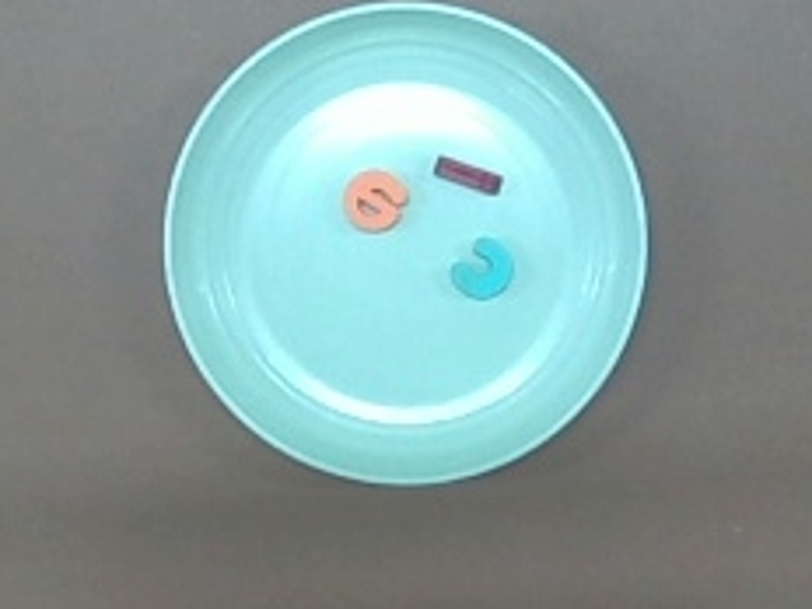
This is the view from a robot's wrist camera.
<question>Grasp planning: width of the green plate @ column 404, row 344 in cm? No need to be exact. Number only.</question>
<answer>20</answer>
